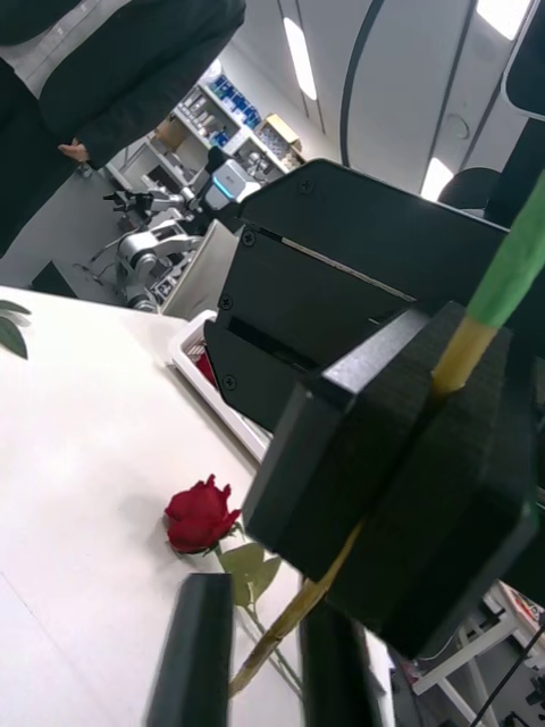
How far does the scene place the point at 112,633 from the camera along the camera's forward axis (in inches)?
12.69

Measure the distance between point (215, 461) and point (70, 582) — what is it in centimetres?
35.4

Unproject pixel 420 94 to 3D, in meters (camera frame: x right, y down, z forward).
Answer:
(1.315, -2.351, 3.848)

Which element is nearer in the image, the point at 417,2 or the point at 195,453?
the point at 195,453

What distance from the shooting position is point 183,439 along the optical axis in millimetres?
644

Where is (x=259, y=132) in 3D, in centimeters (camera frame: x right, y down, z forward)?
(-14.2, -315.1, 602.1)

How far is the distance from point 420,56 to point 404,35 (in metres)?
0.201

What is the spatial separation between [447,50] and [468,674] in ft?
14.379

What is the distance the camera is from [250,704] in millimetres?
376

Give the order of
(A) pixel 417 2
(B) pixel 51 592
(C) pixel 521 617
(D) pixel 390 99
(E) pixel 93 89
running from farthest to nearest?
1. (D) pixel 390 99
2. (A) pixel 417 2
3. (C) pixel 521 617
4. (E) pixel 93 89
5. (B) pixel 51 592

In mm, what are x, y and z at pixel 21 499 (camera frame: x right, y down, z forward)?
(-193, 105, 343)

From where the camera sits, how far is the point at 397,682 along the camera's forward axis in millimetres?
2330

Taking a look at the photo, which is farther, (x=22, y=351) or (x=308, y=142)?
(x=308, y=142)

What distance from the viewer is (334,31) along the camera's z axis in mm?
4279

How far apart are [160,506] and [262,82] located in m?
6.843

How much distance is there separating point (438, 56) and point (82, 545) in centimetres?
414.4

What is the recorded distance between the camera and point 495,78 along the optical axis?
305.8cm

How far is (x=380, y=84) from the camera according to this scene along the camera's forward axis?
4218 mm

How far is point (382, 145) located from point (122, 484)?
5.511m

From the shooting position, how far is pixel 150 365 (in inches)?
29.28

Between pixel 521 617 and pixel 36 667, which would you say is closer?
pixel 36 667

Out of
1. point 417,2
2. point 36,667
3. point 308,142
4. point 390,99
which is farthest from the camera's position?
point 308,142

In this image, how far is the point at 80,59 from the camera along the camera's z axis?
102.1cm
